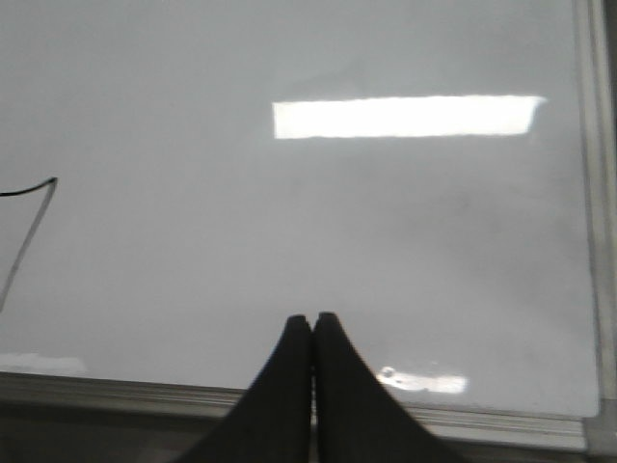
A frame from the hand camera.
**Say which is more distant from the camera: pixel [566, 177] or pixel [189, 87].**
pixel [189, 87]

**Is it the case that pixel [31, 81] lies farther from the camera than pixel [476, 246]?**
yep

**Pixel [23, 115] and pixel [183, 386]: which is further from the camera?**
pixel [23, 115]

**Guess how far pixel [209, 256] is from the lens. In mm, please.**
326

